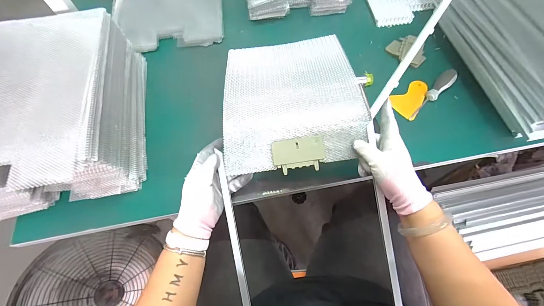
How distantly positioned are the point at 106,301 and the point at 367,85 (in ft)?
3.22

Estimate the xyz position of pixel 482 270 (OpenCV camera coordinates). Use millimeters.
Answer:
(285, 159, 349)

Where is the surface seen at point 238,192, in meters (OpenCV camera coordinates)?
(-0.063, 0.074, 0.483)

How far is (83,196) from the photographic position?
0.46 m

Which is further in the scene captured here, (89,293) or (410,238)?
(89,293)

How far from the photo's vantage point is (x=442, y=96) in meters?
0.58

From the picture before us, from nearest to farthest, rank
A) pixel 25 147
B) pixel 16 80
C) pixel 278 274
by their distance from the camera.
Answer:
pixel 25 147 → pixel 16 80 → pixel 278 274

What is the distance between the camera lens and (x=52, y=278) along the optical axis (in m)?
0.76

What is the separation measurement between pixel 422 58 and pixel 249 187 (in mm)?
486

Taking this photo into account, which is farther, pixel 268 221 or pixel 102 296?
pixel 268 221

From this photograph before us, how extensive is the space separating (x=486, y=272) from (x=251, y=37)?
65.3 cm

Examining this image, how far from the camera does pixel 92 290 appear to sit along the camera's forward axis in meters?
0.80

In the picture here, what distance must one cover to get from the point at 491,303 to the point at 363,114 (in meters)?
0.31

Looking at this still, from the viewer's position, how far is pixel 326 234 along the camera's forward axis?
0.64 metres

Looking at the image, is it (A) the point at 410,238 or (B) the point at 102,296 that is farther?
(B) the point at 102,296

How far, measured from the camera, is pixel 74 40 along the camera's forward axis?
1.540 feet

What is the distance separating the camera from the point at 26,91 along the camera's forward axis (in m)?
0.42

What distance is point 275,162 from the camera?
42.8cm

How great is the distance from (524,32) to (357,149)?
322mm

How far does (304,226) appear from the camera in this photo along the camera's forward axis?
45.54 inches

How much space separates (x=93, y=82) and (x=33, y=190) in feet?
0.72

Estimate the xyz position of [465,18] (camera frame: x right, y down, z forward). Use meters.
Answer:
(0.376, -0.261, 0.501)

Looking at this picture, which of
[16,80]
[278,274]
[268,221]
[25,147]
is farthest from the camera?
[268,221]
